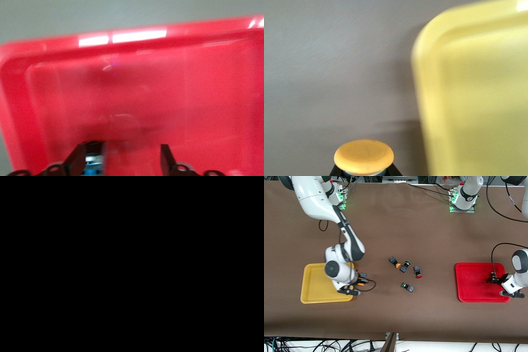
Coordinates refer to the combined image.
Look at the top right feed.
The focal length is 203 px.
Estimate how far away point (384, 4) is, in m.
0.192
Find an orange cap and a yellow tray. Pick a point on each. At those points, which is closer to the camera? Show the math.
Orange cap: at (364, 157), depth ≈ 12.6 cm
Yellow tray: at (484, 116), depth ≈ 19.9 cm
Depths: 12.6 < 19.9
Closer: orange cap
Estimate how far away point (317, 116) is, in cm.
22.5
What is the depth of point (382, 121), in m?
0.216
